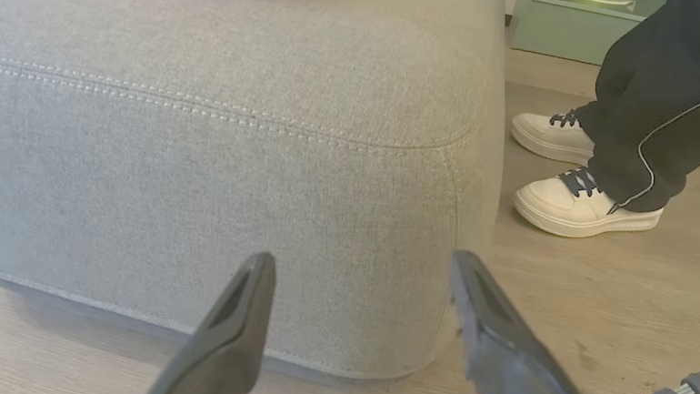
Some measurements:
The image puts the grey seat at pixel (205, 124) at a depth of 30.0 centimeters.
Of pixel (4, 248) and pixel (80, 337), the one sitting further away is pixel (80, 337).
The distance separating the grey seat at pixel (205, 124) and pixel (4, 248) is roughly 26.5 centimeters.
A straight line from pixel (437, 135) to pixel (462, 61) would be 10.2 centimeters long.
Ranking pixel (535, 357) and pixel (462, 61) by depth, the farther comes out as pixel (462, 61).
